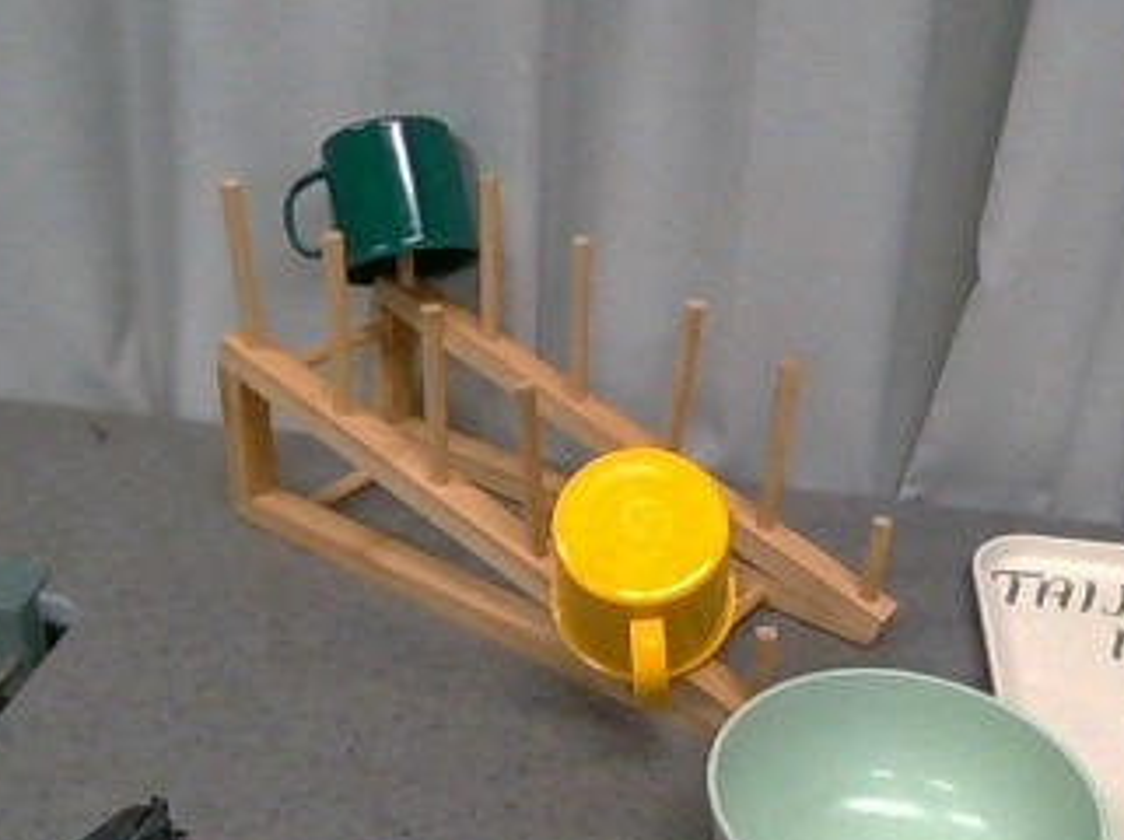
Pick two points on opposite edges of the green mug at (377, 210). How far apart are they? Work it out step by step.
Real span ≈ 7.3 cm
Edge pixels: (369, 121), (383, 271)
Span in the image = √((383 - 369)² + (271 - 121)²) = 151 px
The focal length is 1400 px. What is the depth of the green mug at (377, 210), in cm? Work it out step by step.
Distance from the camera = focal length · real span / span in the image = 1400 · 7.3 / 151 = 67.7 cm
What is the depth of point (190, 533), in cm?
70.8
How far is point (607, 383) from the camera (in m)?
0.763
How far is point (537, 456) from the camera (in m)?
0.570
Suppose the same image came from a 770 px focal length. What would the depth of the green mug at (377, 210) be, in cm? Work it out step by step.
Distance from the camera = focal length · real span / span in the image = 770 · 7.3 / 151 = 37.2 cm
